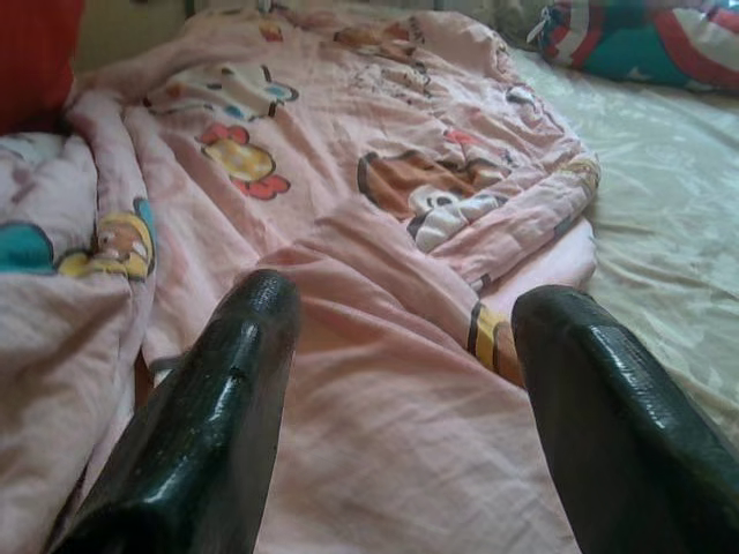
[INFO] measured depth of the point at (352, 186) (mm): 468
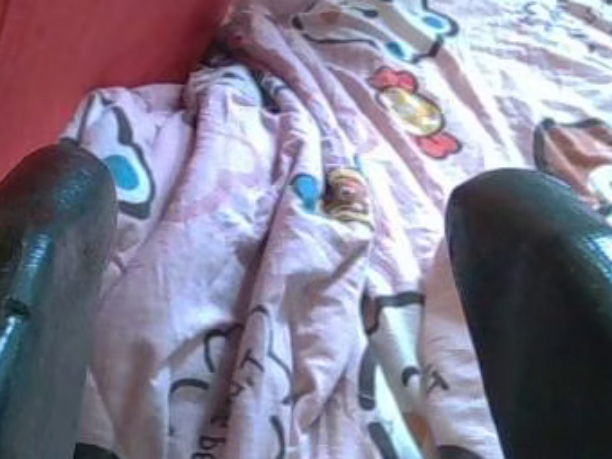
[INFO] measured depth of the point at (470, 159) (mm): 694
